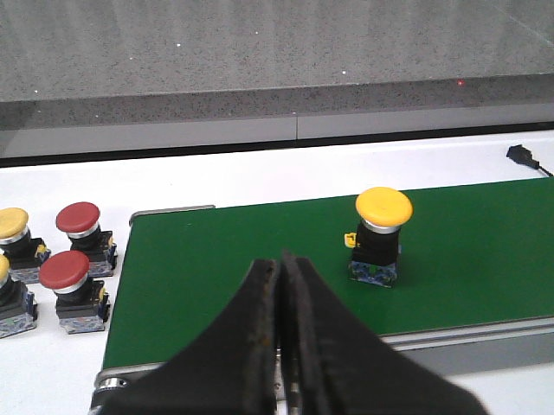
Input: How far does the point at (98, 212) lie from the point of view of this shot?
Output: Depth: 15.6 inches.
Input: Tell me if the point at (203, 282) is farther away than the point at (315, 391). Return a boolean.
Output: True
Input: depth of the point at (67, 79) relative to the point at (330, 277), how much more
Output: 8.4 inches behind.
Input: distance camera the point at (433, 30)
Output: Estimated at 26.2 inches.
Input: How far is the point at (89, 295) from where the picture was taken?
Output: It's roughly 14.3 inches from the lens.
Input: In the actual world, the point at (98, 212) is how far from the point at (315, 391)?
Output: About 14.7 inches, straight-line.
